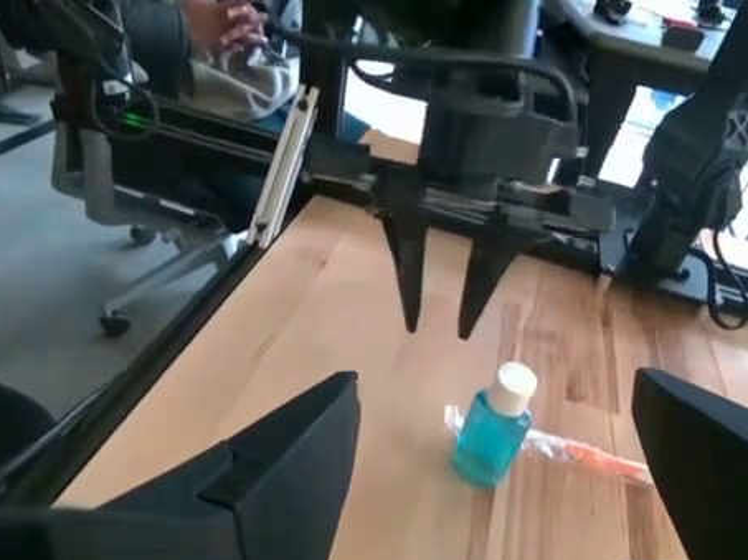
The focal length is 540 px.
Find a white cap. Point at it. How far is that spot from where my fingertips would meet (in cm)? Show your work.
Where the fingertips would meet: pixel (506, 387), depth ≈ 10.9 cm
White cap: pixel (512, 390), depth ≈ 28.6 cm
Forward = object depth - fingertip depth = 28.6 - 10.9 = 17.7 cm
Right of the fingertips ≈ 2.1 cm
Down from the fingertips ≈ 3.2 cm
Distance = √(forward² + right² + down²) = √(17.7² + 2.1² + 3.2²) = 18.1 cm
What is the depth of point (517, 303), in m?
0.48
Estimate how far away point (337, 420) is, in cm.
9.0
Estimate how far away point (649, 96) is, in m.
0.81
